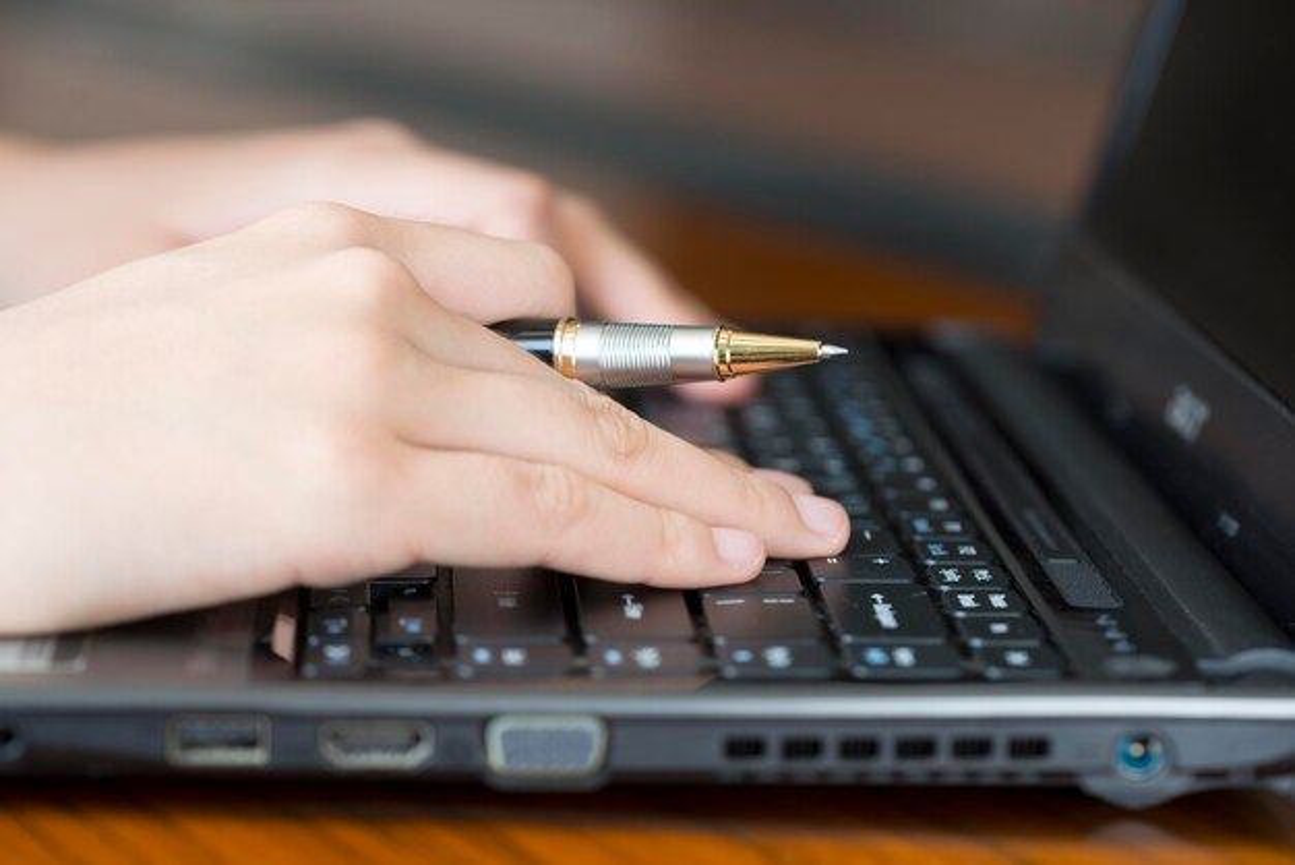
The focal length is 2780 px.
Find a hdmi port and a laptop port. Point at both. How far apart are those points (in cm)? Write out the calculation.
Hdmi port: at (375, 743), depth ≈ 38.0 cm
Laptop port: at (545, 746), depth ≈ 38.1 cm
Offset in the image plane ≈ 2.3 cm
Depth offset = 38.1 - 38.0 = 0.1 cm
Total distance = √(offset in the image plane² + depth offset²) = √(2.3² + 0.1²) = 2.3 cm
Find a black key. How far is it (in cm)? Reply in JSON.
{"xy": [882, 613], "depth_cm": 40.8}
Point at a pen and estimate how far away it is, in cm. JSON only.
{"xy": [656, 352], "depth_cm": 44.0}
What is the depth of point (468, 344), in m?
0.414
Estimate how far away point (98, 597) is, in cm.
38.7
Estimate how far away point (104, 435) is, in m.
0.391
